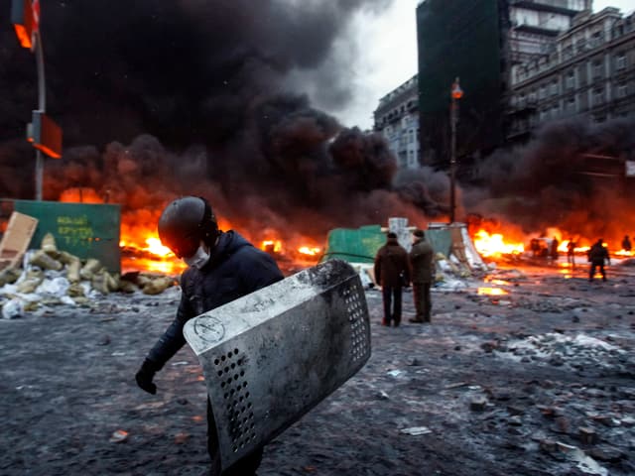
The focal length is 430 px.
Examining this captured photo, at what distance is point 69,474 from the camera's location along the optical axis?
2.53m

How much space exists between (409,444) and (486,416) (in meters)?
0.81

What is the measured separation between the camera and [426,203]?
3212 centimetres

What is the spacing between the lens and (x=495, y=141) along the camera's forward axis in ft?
138

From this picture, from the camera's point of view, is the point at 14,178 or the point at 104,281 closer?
the point at 104,281

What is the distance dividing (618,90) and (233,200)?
3021 centimetres

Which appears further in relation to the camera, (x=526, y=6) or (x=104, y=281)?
(x=526, y=6)

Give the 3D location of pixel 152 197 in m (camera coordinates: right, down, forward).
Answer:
(-10.10, -2.46, 26.48)

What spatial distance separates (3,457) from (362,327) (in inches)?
101

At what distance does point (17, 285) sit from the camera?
891cm

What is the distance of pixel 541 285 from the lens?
12711 mm

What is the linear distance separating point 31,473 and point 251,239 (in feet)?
79.8

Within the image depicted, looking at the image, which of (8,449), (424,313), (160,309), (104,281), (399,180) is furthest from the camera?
(399,180)

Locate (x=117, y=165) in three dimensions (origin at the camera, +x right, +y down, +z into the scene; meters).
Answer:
(-12.12, -4.42, 26.27)

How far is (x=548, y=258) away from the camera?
2439 centimetres

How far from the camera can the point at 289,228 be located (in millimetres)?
28938

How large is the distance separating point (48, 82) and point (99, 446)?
95.6ft

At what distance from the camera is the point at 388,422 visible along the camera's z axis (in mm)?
3260

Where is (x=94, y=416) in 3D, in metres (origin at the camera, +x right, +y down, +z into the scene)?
(-1.75, 1.41, 3.41)

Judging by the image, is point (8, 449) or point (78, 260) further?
point (78, 260)

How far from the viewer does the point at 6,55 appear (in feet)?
78.5

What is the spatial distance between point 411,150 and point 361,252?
46.8 metres

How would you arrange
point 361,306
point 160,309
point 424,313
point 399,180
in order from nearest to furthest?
point 361,306, point 424,313, point 160,309, point 399,180
